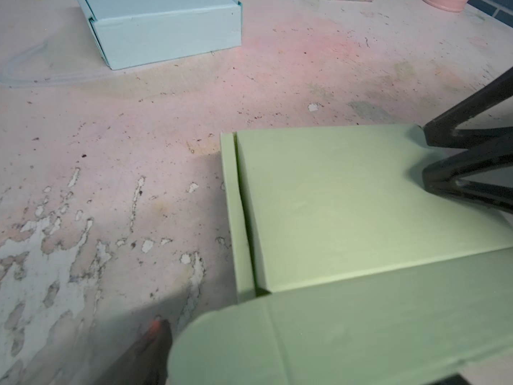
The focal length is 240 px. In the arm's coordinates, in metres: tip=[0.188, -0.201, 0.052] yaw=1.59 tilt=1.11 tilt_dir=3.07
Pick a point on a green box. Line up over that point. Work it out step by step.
Green box: at (350, 207)
Going straight down, the gripper lands at: (258, 345)
Gap right in the picture: about 0.040 m
Gap up in the picture: about 0.052 m
Picture right, in the arm's axes = (cos(yaw), sin(yaw)) = (cos(1.59), sin(1.59)) = (-0.019, 1.000)
Picture up, in the arm's axes = (-sin(yaw), cos(yaw)) = (-1.000, -0.019)
Move = gap right * picture right + gap up * picture up = 0.040 * (-0.019, 1.000) + 0.052 * (-1.000, -0.019) = (-0.053, 0.039) m
Goal = tip + move = (0.188, -0.201) + (-0.053, 0.039) = (0.135, -0.162) m
Length of the move = sqrt((-0.053)^2 + 0.039^2) = 0.066 m
Lined up to begin with (within 0.02 m)? 0.066 >= 0.02, so no
